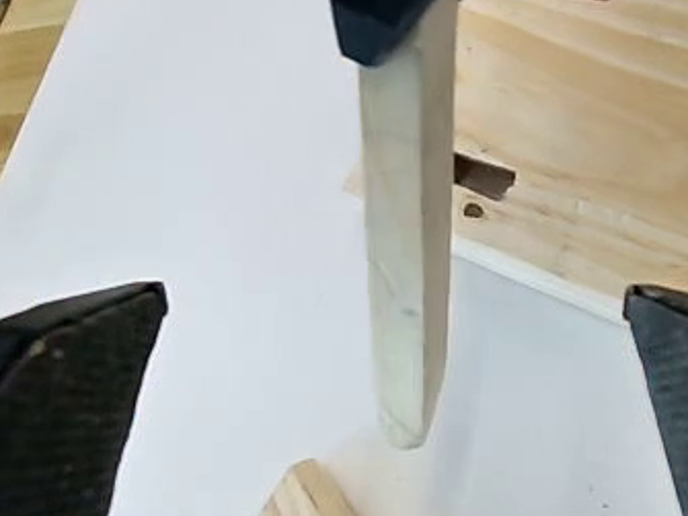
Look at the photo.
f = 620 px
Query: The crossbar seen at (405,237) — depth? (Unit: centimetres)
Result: 11.2 centimetres
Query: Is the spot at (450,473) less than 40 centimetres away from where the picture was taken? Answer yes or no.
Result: yes
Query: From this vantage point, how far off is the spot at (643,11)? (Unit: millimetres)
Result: 218 millimetres
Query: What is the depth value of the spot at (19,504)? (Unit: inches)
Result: 2.5 inches
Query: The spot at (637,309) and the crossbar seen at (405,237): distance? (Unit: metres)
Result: 0.040 metres
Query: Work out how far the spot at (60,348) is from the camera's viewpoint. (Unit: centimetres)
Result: 6.9 centimetres
